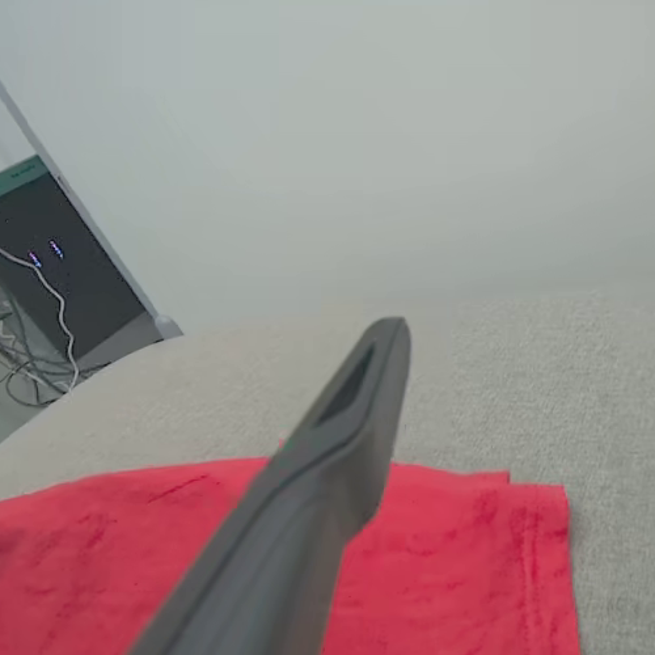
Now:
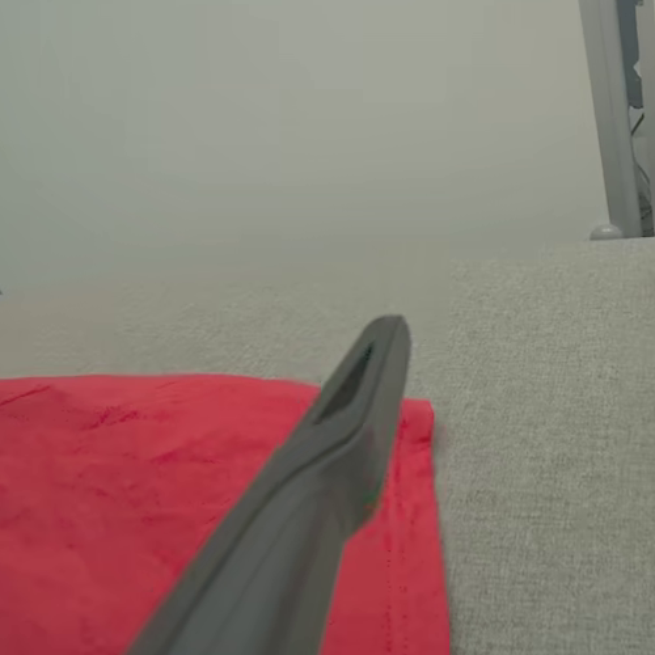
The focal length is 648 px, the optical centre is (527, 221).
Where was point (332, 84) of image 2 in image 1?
[451, 115]
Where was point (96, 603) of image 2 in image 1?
out of view
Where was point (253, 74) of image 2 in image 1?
[377, 111]
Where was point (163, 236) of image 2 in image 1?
[308, 267]
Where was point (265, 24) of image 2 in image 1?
[384, 63]
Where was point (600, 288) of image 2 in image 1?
out of view
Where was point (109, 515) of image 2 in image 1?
hidden
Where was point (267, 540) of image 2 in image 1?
on the gripper
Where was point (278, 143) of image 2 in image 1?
[405, 175]
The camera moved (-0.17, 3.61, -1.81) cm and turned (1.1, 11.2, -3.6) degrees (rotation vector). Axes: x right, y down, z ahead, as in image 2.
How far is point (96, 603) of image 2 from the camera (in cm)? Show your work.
Same point in image 1: out of view, so can't triangulate
Estimated depth ~ 20.8 cm
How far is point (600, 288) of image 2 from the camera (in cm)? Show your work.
Same point in image 1: out of view, so can't triangulate
Estimated depth ~ 37.3 cm
